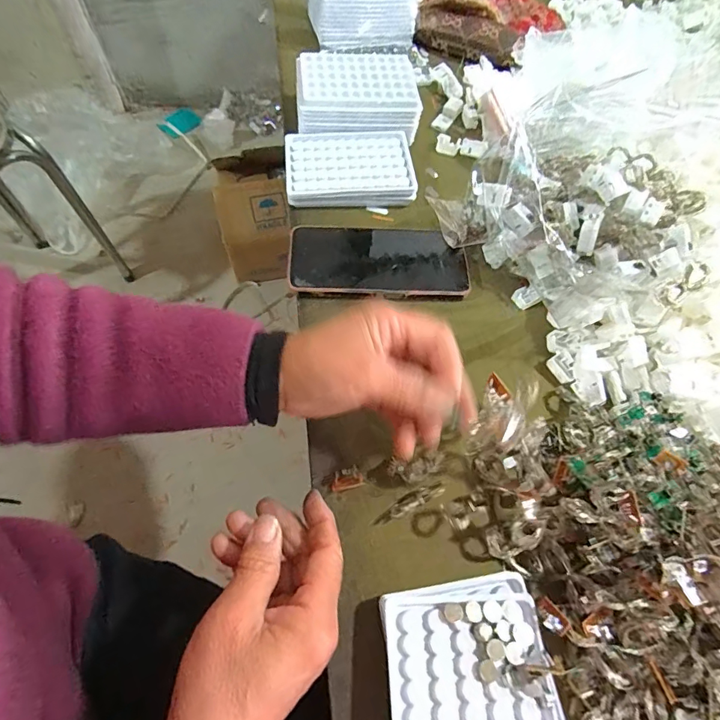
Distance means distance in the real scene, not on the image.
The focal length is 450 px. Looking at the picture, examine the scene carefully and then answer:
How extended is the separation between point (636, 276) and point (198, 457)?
0.99 metres

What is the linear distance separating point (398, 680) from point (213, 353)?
22.3 cm

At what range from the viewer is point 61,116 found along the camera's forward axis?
53.75 inches

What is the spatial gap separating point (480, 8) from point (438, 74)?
0.12 m

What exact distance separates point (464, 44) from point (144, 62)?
4.600 ft

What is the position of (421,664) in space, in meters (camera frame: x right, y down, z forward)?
(0.036, 0.180, 0.265)

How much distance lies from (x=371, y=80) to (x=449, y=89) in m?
0.12

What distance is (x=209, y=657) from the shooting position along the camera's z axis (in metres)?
0.22

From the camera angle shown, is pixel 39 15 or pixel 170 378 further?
pixel 39 15

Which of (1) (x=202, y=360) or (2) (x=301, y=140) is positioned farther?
(2) (x=301, y=140)

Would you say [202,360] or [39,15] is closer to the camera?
[202,360]

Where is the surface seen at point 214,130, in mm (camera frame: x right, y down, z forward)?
(-489, -772, 1504)

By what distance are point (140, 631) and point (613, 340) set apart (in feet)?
1.47

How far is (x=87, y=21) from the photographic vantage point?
1.37m

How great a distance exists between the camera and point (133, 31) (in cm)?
142.3

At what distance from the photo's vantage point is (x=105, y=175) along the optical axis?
1.37 meters

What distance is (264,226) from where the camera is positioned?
1131mm

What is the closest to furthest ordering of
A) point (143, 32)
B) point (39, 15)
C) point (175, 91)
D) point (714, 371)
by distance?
point (714, 371) < point (39, 15) < point (143, 32) < point (175, 91)

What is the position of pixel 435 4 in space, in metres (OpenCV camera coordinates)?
(0.101, -0.478, 0.602)

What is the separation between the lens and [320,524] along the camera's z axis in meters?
0.28

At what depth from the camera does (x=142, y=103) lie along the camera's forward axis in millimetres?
1599

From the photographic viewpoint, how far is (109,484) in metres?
1.04

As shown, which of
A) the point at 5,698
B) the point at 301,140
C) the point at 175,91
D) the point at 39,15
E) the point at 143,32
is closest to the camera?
the point at 5,698
